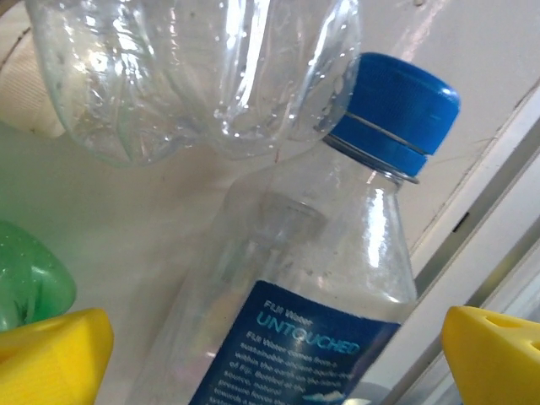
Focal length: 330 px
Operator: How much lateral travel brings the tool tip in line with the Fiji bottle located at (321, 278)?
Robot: Something like 0.4 inches right.
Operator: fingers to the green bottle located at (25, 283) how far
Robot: Around 3.2 inches to the green bottle located at (25, 283).
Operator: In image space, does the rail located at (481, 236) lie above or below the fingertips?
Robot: In the photo, the rail located at (481, 236) is above the fingertips.
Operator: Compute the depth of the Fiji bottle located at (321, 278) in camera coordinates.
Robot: Roughly 2.8 inches.
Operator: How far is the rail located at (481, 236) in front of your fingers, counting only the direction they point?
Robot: Something like 1.9 inches.
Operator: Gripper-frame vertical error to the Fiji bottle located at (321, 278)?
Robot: I'd say 1.0 inches up.
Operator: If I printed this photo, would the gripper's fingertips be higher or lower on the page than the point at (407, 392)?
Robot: In the photo, the gripper's fingertips appear higher than the point at (407, 392).
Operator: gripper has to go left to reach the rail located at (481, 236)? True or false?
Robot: False
